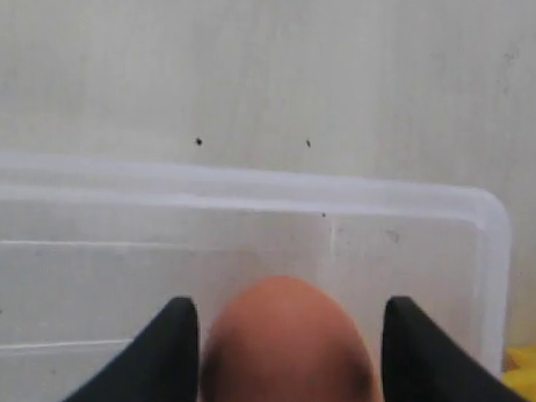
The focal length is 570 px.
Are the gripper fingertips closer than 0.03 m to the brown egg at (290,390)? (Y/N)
Y.
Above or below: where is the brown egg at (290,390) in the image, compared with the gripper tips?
Below.
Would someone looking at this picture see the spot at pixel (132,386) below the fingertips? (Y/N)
Y.
